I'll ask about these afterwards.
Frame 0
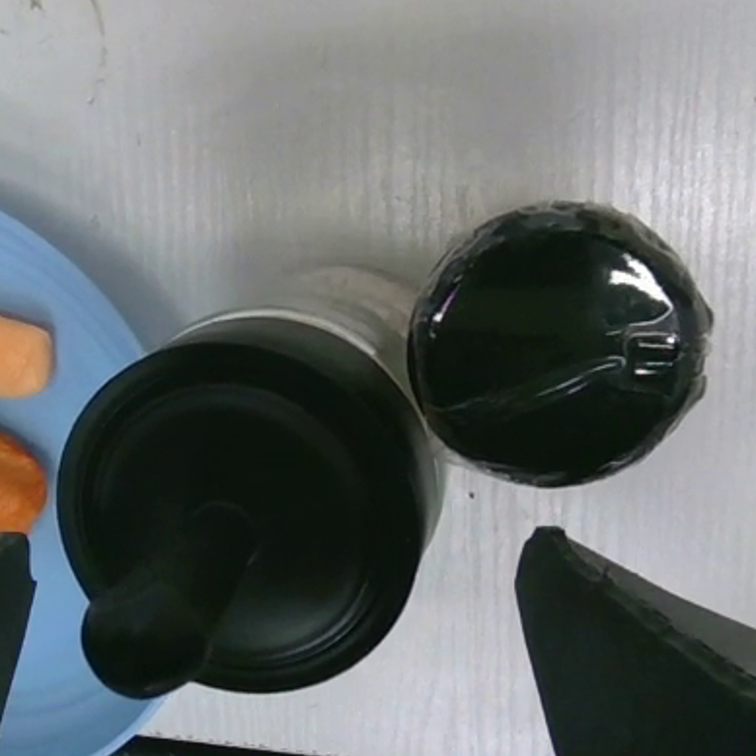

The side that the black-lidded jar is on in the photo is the left.
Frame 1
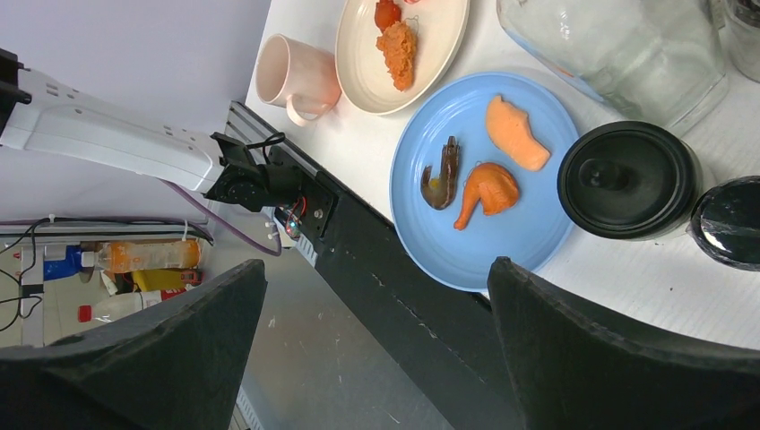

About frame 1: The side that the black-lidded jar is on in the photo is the right.
